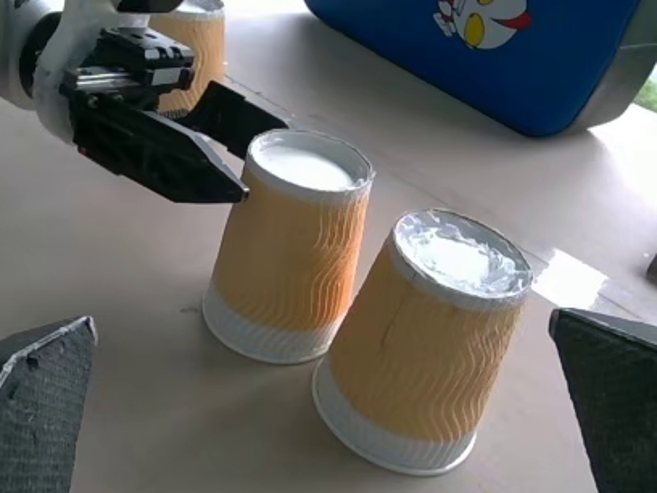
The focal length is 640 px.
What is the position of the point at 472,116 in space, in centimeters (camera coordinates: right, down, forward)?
(12.2, -11.1, 56.3)

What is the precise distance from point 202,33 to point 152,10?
114 millimetres

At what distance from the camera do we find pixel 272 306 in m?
0.28

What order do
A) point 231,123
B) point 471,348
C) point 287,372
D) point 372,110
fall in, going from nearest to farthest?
point 471,348
point 287,372
point 231,123
point 372,110

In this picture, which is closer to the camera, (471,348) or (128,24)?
(471,348)

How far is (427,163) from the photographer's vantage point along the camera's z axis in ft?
1.56

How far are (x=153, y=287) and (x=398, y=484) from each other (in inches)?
5.69

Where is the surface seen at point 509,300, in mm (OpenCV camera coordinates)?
(62, 19, 228)

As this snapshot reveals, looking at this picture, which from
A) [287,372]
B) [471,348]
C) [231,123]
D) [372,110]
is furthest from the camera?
[372,110]

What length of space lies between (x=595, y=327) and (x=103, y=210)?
299mm

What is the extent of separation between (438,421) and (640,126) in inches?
19.23

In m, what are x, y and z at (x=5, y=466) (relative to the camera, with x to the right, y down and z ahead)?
(-0.035, 0.024, 0.066)

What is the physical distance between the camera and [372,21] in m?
0.64

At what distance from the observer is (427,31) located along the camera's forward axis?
1.970ft

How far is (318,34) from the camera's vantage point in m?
0.65

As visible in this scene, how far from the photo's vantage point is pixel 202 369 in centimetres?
26.9

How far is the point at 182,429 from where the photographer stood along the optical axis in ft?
0.80

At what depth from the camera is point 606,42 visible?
49.9 centimetres

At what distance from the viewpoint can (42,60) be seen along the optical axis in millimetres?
278

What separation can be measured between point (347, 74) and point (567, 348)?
1.647 ft

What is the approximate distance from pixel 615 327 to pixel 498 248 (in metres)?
0.16

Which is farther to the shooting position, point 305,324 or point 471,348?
point 305,324

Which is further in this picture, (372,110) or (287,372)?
(372,110)
